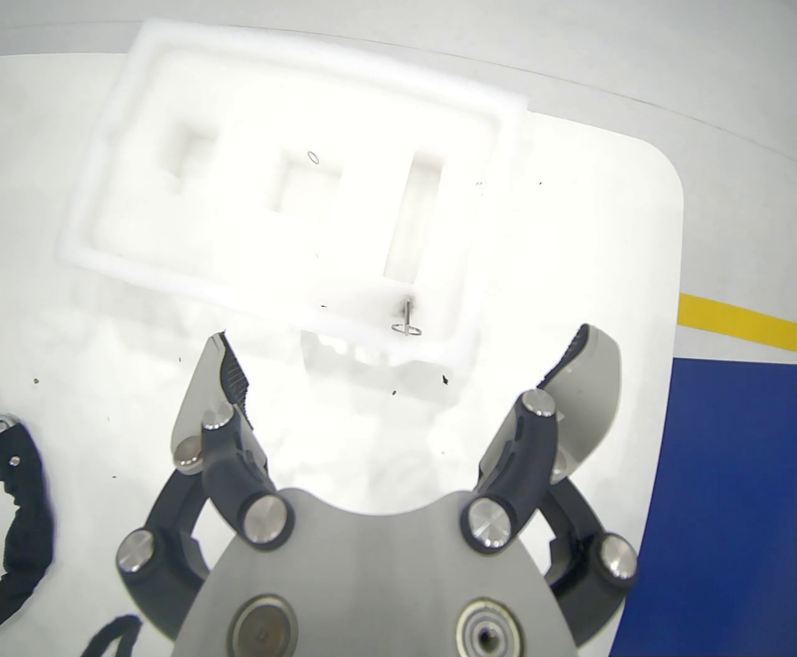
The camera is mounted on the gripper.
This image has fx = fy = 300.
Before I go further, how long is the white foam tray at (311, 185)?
close to 30.7 cm
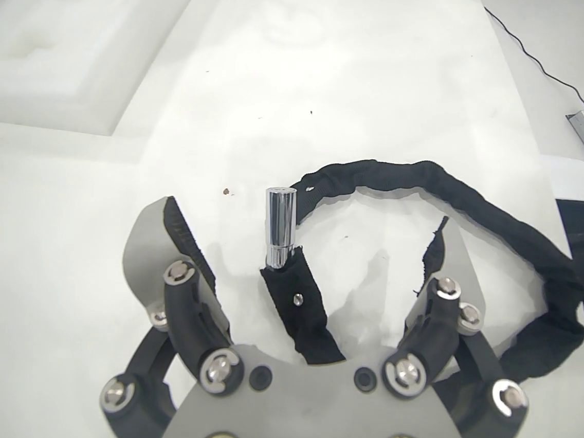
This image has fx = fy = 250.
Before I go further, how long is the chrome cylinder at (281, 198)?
close to 5.1 cm
